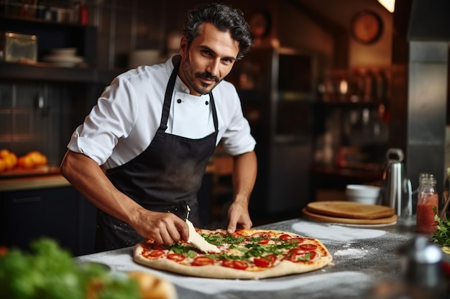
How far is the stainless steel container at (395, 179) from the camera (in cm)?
319.1
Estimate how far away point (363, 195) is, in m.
3.291
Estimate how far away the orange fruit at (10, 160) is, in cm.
459.4
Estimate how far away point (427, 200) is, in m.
2.750
